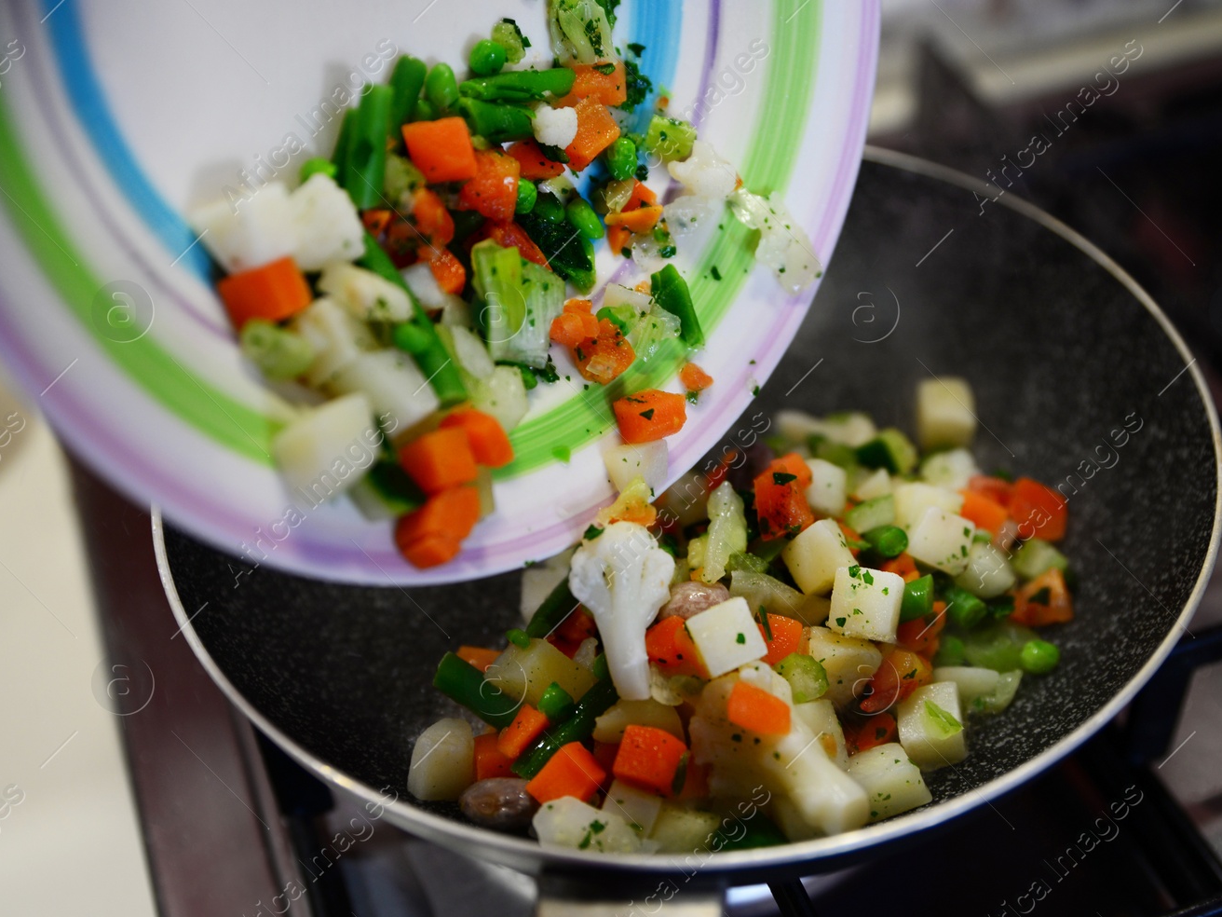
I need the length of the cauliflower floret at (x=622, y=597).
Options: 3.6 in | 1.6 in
1.6 in
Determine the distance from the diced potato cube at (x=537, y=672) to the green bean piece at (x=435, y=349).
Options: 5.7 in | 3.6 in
3.6 in
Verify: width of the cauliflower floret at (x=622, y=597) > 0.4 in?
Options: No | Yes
Yes
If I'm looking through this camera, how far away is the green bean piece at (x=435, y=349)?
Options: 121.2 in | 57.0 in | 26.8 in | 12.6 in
12.6 in
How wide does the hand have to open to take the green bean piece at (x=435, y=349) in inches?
0.3 in
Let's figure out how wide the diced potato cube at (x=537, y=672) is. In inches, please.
0.6 in
